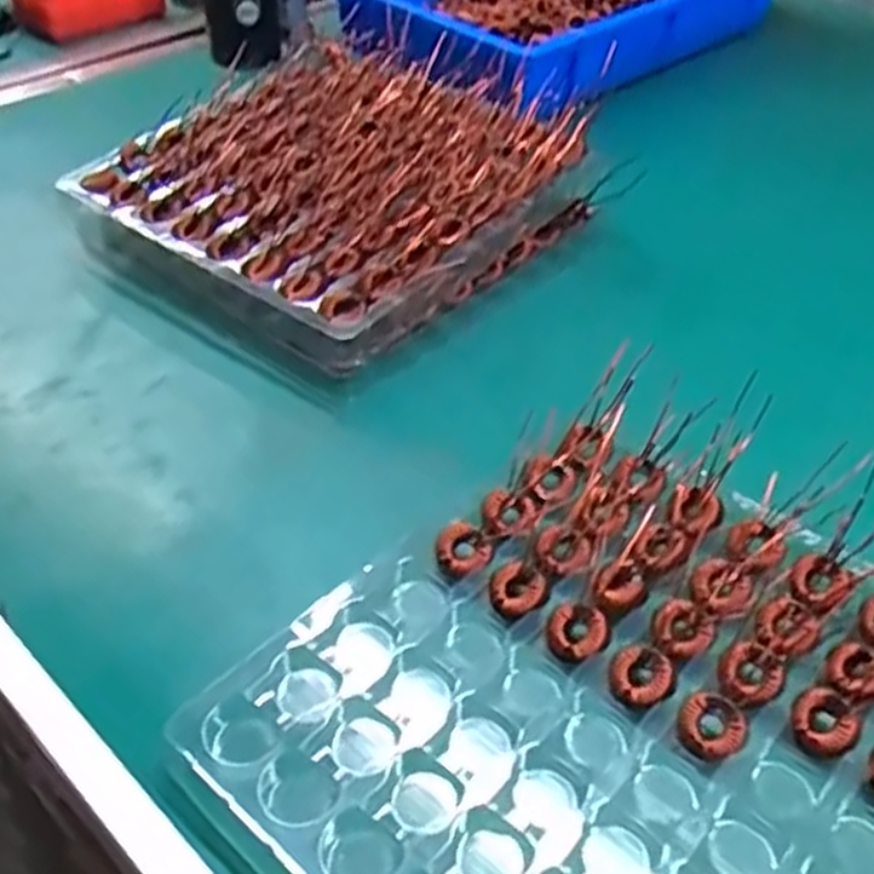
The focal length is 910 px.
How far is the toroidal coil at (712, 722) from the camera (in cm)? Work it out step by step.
Edge pixels: (676, 726), (748, 726)
True span ≈ 3.0 cm
Span in pixels = 748 - 676 = 72 px
Depth = focal length * true span / span in pixels = 910 * 3.0 / 72 = 37.9 cm
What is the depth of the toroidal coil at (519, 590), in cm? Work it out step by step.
Edge pixels: (492, 607), (546, 576)
True span ≈ 2.9 cm
Span in pixels = sqrt((546 - 492)^2 + (607 - 576)^2) = 62 px
Depth = focal length * true span / span in pixels = 910 * 2.9 / 62 = 42.6 cm
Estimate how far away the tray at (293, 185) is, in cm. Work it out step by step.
Edge pixels: (59, 188), (589, 113)
True span ≈ 39.0 cm
Span in pixels = sqrt((589 - 59)^2 + (188 - 113)^2) = 535 px
Depth = focal length * true span / span in pixels = 910 * 39.0 / 535 = 66.3 cm
